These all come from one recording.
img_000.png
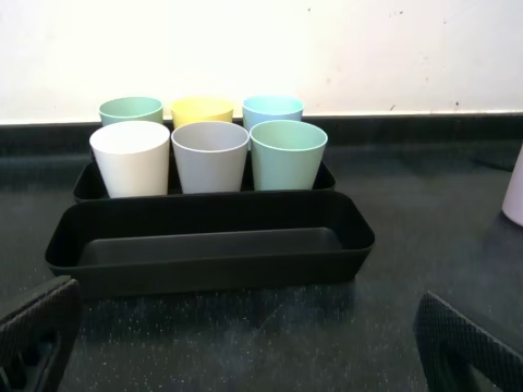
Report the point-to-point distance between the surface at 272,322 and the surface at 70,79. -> 0.386m
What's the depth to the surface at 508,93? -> 0.551m
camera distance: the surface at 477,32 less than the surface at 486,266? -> No
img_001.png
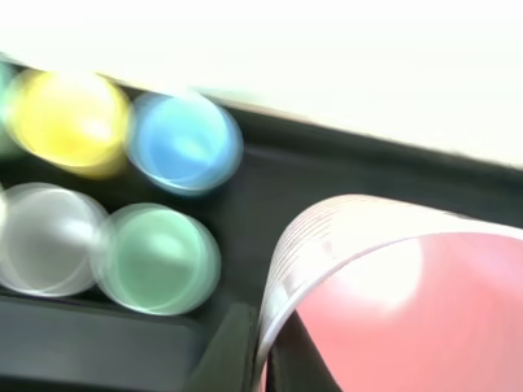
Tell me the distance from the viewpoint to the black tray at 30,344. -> 0.339m
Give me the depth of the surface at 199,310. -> 0.379m
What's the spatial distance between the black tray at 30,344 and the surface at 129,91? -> 0.227m
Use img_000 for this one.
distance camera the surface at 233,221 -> 0.343m
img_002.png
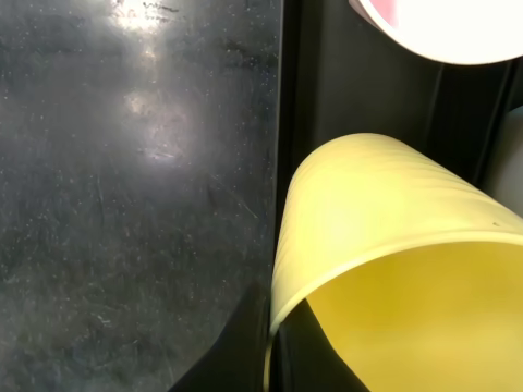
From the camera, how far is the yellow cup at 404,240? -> 0.063m
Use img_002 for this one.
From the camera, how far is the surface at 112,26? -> 0.171m
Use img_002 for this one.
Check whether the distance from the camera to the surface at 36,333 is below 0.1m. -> No
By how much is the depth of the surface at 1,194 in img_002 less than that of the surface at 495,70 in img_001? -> 0.129m
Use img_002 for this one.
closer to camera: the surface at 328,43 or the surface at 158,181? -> The surface at 328,43
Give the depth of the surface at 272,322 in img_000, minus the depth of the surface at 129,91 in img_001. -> -0.074m
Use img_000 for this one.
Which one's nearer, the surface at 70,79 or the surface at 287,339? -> The surface at 287,339
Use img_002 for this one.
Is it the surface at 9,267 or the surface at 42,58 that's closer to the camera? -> The surface at 42,58
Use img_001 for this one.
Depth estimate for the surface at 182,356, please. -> 0.367m
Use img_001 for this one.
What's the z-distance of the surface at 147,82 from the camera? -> 0.337m
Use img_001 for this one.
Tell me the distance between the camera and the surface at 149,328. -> 0.365m
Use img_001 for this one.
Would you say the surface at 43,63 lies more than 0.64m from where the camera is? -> No
